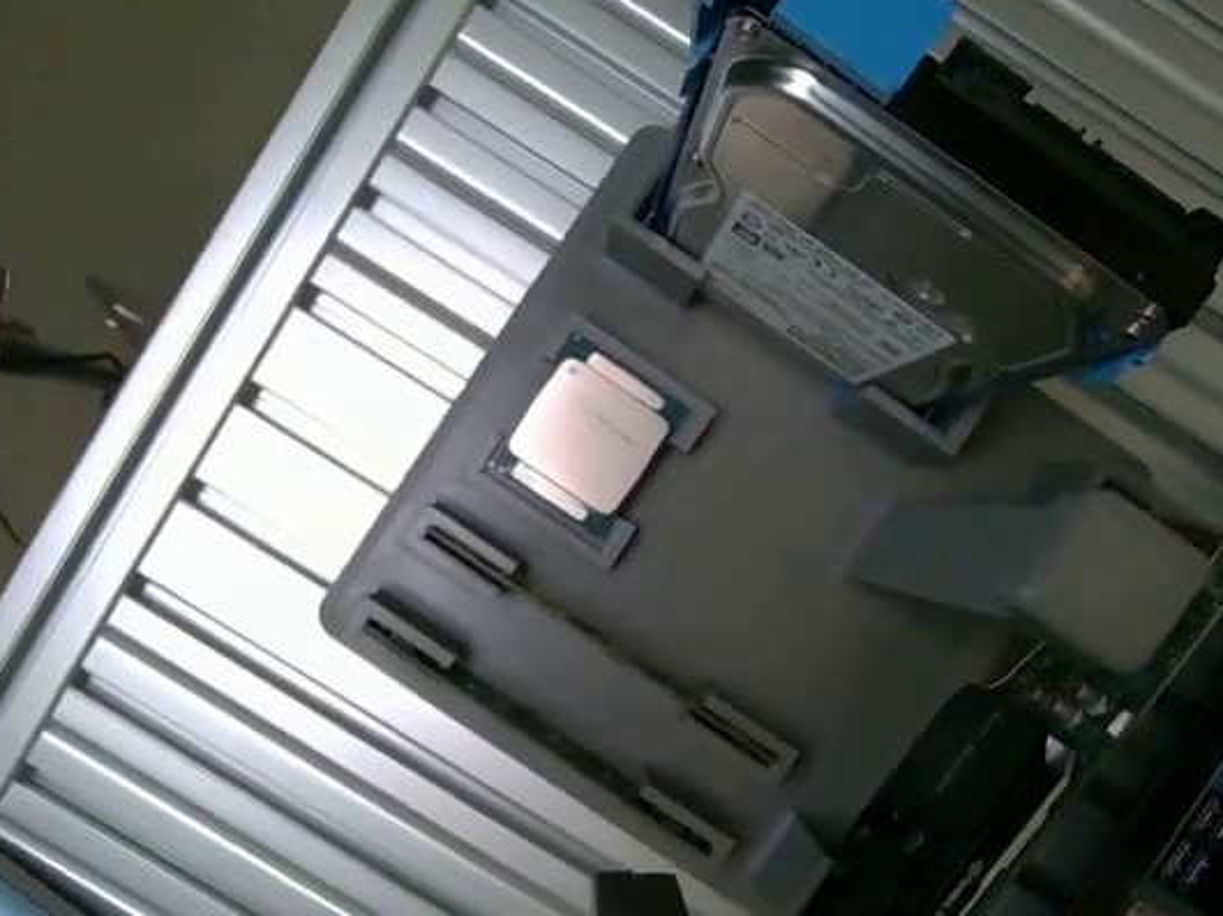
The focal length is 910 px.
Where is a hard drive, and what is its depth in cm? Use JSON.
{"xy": [921, 287], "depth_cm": 20.2}
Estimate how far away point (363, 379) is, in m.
0.317
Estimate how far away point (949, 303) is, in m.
0.200
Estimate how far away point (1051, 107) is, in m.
0.314
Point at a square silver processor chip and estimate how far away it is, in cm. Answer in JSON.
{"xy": [594, 430], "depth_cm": 29.8}
